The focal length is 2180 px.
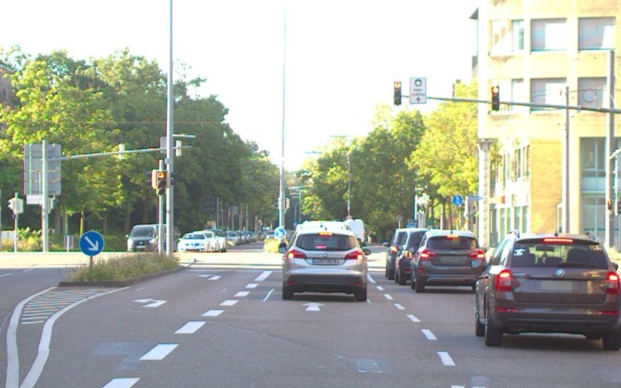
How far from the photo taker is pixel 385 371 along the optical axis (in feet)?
72.9

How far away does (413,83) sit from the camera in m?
73.4

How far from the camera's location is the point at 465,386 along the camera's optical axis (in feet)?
67.4

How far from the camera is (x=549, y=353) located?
86.2 feet

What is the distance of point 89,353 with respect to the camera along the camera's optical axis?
24677 millimetres

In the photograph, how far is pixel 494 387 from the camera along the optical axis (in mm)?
20537

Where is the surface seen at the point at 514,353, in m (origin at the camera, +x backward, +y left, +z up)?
(-25.90, -2.43, -1.89)

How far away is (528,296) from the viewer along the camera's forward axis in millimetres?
26532

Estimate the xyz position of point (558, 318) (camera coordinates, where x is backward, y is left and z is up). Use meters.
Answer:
(-26.41, -3.00, -1.50)

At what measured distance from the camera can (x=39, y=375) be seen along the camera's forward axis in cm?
2154

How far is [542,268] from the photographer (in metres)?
26.6

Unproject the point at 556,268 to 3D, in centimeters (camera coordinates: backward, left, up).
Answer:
(-2651, -300, -90)
